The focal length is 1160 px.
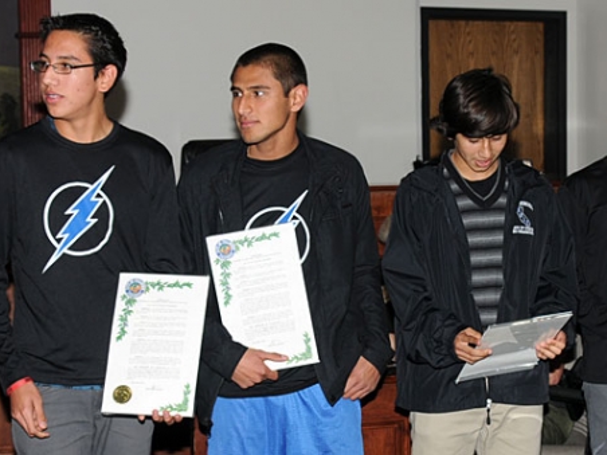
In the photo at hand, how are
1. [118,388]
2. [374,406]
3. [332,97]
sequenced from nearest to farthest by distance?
[118,388] < [374,406] < [332,97]

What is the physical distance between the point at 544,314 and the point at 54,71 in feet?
4.64

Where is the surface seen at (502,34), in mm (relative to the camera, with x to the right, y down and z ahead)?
(1544, -1502, 8901)

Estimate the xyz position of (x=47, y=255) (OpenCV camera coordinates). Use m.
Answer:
(-0.62, 0.07, 2.89)

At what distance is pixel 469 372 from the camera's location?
3004 mm

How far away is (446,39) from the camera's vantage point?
8819mm

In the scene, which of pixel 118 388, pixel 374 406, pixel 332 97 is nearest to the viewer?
pixel 118 388

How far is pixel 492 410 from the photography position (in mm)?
3116

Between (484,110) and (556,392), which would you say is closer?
(484,110)

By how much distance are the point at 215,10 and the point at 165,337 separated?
5.64m

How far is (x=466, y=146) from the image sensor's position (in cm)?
306

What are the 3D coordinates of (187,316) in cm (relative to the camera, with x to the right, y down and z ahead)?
(-28, 22, 288)

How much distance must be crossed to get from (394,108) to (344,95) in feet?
1.28

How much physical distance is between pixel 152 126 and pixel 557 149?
123 inches

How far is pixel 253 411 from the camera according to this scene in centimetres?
305

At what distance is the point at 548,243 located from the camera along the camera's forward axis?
315 cm

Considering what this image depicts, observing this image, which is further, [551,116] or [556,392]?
[551,116]

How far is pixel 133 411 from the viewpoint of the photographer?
2.85 m

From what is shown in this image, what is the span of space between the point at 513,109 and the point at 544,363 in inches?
27.4

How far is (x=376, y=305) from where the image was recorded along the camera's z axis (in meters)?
3.09

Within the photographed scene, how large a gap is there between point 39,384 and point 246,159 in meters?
0.77

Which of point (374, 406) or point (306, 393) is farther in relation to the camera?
point (374, 406)

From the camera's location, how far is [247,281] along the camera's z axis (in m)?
2.98
